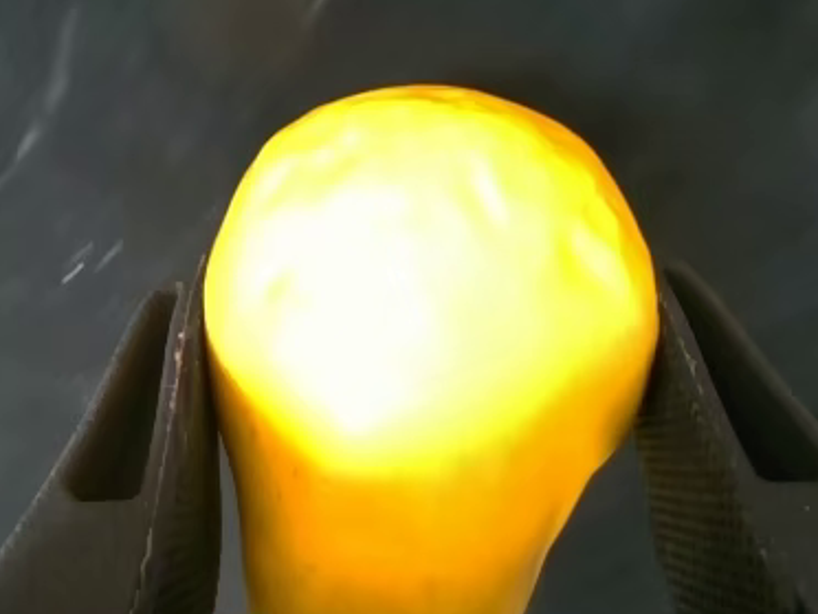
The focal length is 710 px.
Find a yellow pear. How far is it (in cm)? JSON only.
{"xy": [429, 295], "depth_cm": 8.7}
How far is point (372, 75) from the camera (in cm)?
15.5
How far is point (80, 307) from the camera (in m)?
0.183
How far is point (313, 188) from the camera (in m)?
0.096
